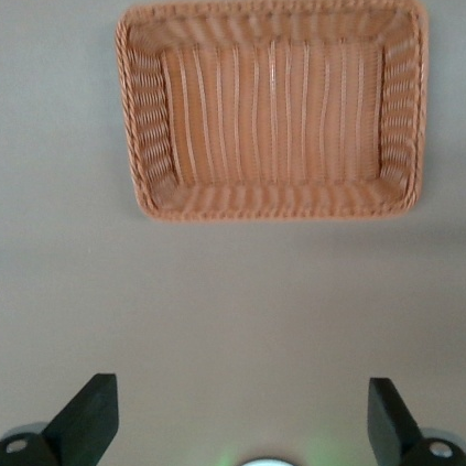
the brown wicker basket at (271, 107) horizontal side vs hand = Right
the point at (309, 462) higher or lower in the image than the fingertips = Lower
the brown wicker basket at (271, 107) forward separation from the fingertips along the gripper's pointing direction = 39.5 cm
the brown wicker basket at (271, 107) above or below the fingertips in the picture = Above
